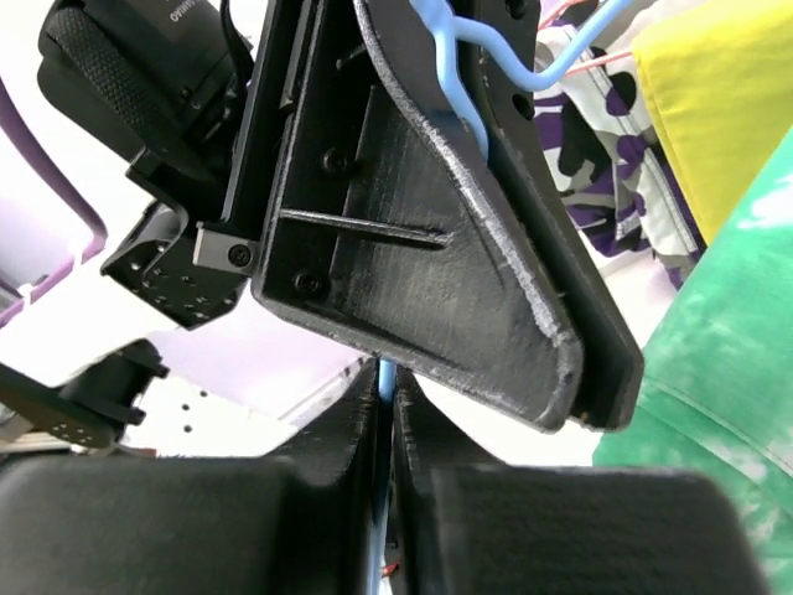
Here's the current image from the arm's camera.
### Suppose you drive the end effector forward by 30 cm. Would you still come up short of the olive-yellow cloth near <714, 65>? (Y/N)
N

### In order to align with the olive-yellow cloth near <714, 65>, should the arm translate left or right?
My answer: right.

